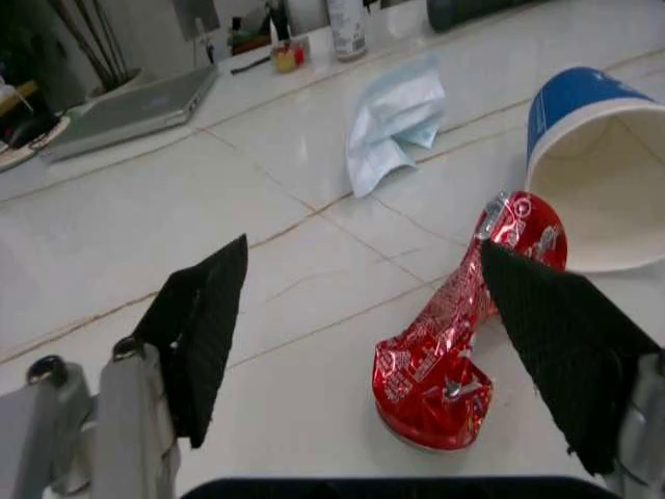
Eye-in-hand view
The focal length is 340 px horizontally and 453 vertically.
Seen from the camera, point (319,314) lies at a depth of 25.5cm.
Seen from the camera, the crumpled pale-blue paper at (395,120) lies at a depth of 33.3cm.
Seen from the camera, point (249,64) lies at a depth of 66.4cm.
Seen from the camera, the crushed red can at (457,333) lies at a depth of 16.8cm.
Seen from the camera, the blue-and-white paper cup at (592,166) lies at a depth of 20.0cm.
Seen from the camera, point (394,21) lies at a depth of 61.4cm.
